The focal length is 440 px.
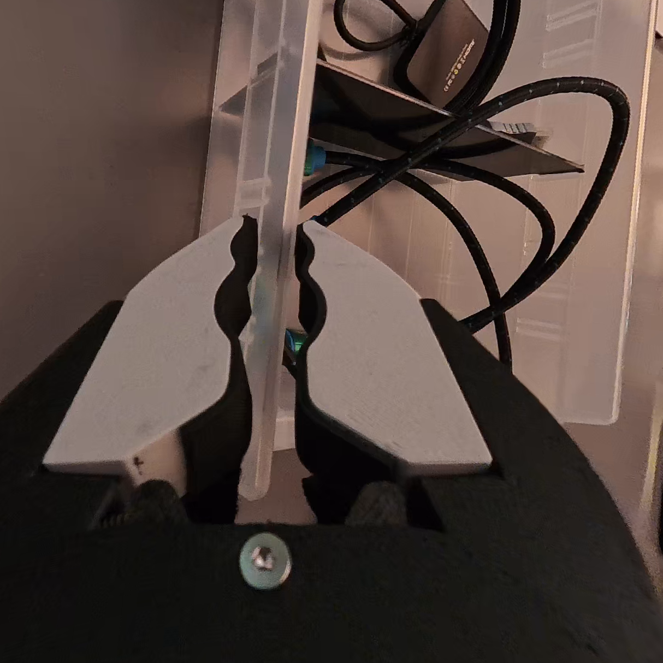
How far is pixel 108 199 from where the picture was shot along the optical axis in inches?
6.87

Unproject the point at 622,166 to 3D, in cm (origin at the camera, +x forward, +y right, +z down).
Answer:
(24.4, 15.4, -9.2)

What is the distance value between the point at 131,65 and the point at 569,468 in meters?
0.205

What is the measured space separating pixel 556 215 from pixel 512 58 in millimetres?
104

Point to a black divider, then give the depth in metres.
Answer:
(492, 150), 0.217 metres

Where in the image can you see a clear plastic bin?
(577, 127)

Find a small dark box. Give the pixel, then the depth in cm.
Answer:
[443, 53], 25.3 cm

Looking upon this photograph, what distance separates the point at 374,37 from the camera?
0.797ft

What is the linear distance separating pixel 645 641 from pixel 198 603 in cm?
4.8

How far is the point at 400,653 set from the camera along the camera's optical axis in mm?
51

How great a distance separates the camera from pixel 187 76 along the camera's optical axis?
0.599 ft

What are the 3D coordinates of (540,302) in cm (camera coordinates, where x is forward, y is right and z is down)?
(27.4, 11.9, -2.2)

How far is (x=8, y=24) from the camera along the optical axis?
0.137m

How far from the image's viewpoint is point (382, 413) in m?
0.075

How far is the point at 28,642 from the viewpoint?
0.047m

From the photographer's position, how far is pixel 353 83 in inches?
5.82
